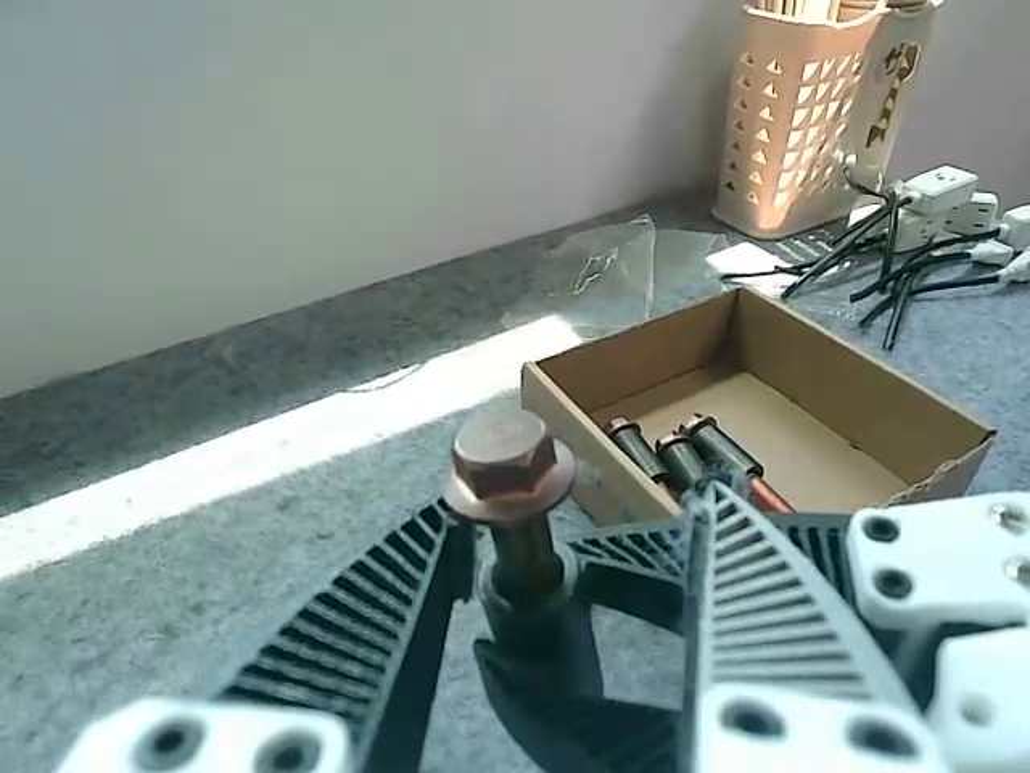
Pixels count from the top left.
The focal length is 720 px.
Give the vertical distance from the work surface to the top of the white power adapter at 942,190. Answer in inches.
2.0 in

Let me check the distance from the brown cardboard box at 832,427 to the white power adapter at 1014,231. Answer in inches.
11.1 in

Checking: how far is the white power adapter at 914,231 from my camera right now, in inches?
21.5 in

